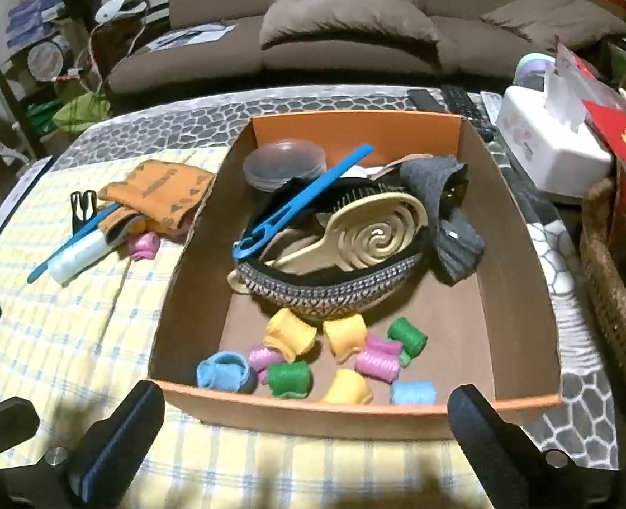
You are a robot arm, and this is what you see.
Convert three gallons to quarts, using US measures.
12 quarts
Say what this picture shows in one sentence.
An open cardboard box holding colourful curlers, a gold brush and other small items sits on a cloth-covered surface in front of a sofa.
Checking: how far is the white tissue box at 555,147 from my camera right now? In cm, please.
The distance from the camera to the white tissue box at 555,147 is 31.7 centimetres.
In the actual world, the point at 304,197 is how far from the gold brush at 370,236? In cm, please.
The actual distance between the point at 304,197 and the gold brush at 370,236 is close to 6.5 centimetres.
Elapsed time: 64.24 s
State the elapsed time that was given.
The elapsed time is 64.24 s.
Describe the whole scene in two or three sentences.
An open cardboard box sits on a surface covered with a yellow checked cloth and a grey patterned one, with yellow, green, pink and blue curlers near its front edge and a gold brush with a spiral design behind them. To the left of the box lie an orange cloth-like item, black-handled scissors and a pink curler, and to the right is a white tissue box. A brown sofa with cushions is in the background, and black gripper parts show at the bottom corners.
